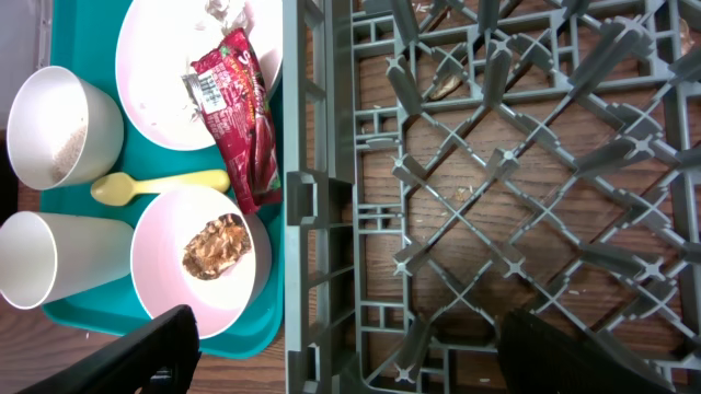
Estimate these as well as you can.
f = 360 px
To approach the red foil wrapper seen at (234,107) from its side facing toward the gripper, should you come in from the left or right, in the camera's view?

right

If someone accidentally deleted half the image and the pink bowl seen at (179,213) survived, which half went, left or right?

right

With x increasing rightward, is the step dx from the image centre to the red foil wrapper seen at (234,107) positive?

no

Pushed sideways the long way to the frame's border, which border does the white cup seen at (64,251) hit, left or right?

right

